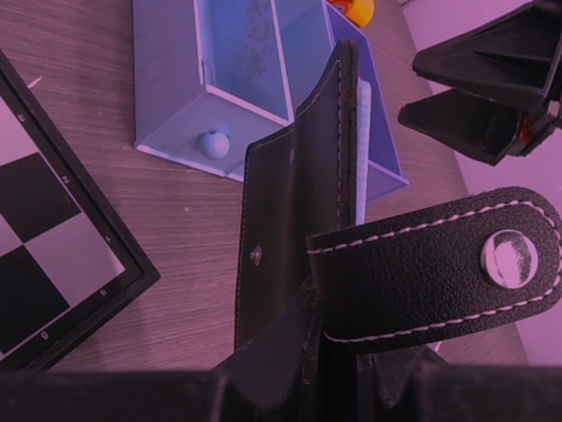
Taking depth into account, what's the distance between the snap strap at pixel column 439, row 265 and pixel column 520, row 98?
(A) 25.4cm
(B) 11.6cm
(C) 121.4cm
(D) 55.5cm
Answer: A
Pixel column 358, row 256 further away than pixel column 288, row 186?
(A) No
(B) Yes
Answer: A
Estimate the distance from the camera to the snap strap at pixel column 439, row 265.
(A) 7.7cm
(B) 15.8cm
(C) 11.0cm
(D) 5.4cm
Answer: A
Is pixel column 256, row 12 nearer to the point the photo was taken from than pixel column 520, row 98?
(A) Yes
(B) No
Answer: B
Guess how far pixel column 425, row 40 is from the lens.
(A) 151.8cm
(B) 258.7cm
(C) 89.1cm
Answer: C
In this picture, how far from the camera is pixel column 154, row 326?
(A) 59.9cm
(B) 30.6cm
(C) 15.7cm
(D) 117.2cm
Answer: B
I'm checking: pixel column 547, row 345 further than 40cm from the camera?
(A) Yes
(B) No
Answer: A
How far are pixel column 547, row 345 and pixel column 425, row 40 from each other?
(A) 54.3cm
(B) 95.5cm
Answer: A
